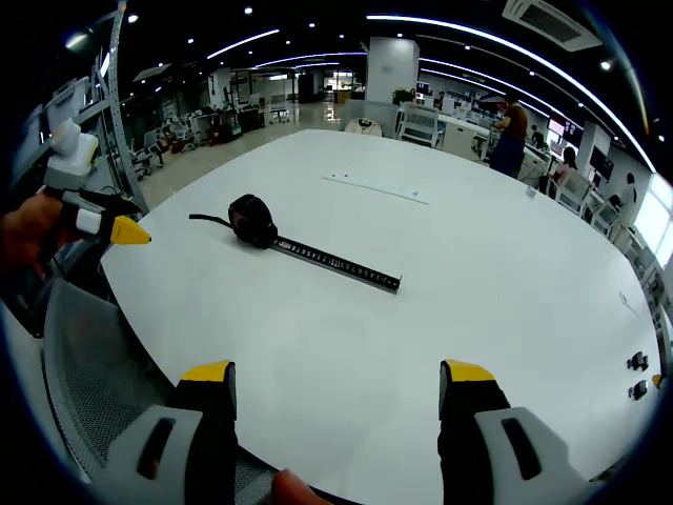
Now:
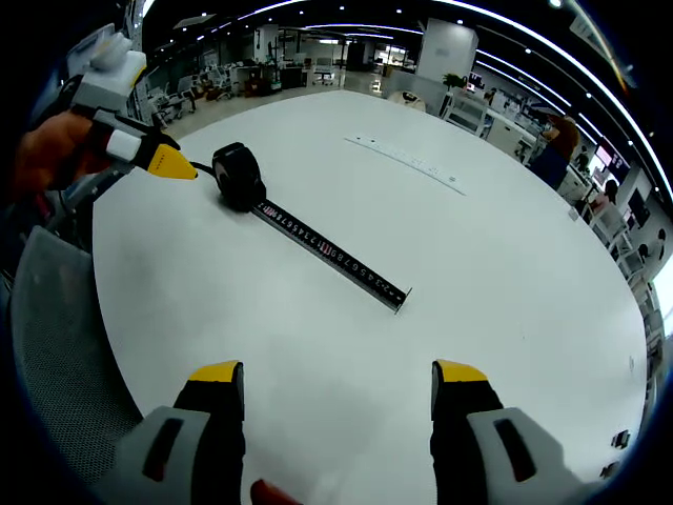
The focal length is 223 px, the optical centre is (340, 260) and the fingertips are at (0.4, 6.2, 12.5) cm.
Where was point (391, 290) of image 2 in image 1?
[389, 280]
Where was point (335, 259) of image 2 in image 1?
[344, 268]
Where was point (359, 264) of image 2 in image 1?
[362, 268]
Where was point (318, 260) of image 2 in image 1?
[330, 272]
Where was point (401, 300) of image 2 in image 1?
[396, 285]
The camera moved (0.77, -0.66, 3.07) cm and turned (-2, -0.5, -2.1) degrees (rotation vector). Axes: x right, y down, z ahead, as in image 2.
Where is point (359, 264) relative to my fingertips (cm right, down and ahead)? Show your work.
Same point in image 1: (362, 268)
Lens distortion: small
Without the rotation = (362, 268) rotated by (2, 0.5, 2.1) degrees = (364, 261)
Disparity in x = 364 - 359 = 5 px, too small to triangulate
Estimated depth ≈ 30.9 cm
Right of the camera = (x - centre x) · depth / focal length = (359 - 340) · 30.9 / 223 = 2.6 cm
Down from the camera = (y - centre y) · depth / focal length = (264 - 260) · 30.9 / 223 = 0.6 cm
From the fingertips = (right, down, depth) - fingertips = (2.6, 0.6, 30.9) - (0.4, 6.2, 12.5) = (2.2, -5.6, 18.4) cm
Would closing now pinch that exact spot? no
